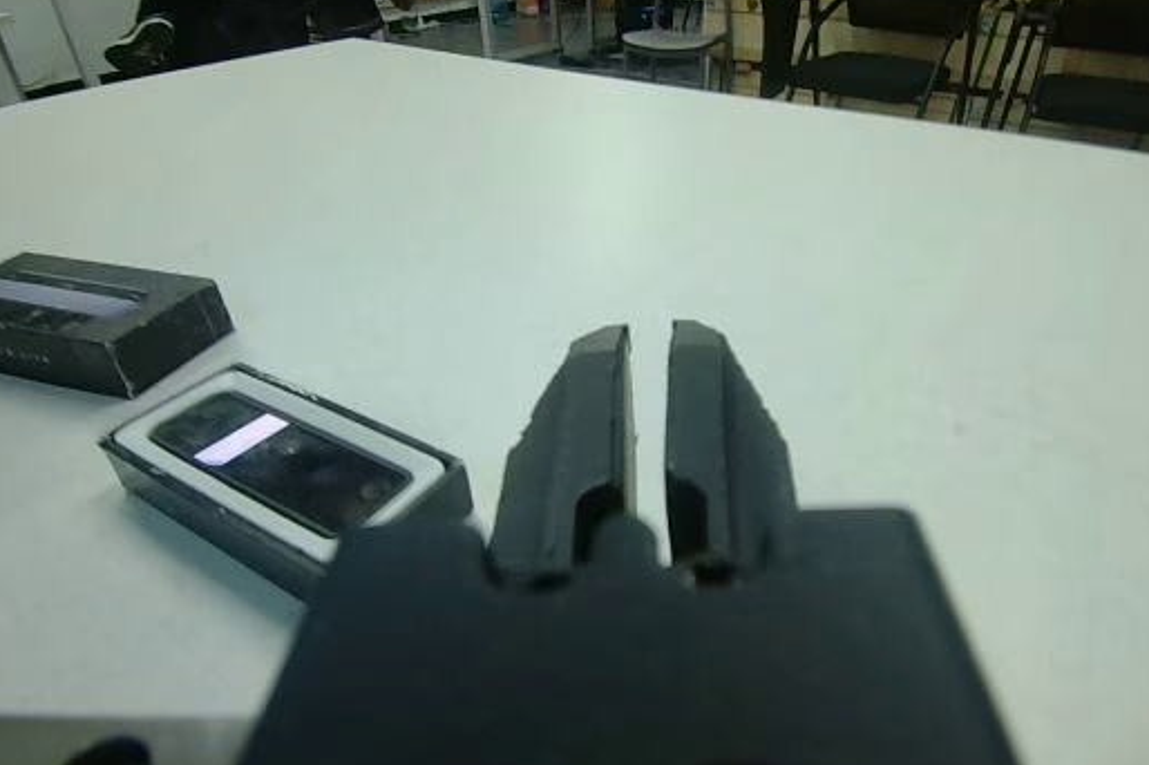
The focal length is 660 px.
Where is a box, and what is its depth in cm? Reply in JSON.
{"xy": [425, 475], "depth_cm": 19.1}
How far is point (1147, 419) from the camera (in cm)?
24.8
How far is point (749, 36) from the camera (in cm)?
264.2
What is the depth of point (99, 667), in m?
0.17
